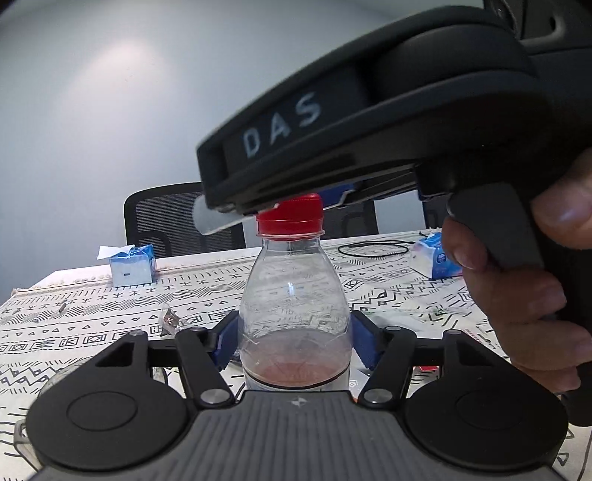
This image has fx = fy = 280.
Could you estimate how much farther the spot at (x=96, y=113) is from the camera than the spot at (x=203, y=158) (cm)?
121 cm.
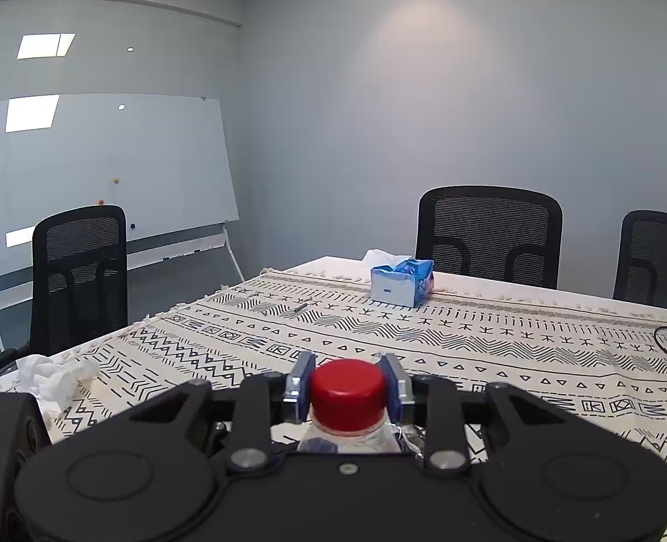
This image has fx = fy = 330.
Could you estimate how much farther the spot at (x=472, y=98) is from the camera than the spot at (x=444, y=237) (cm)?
42 cm.
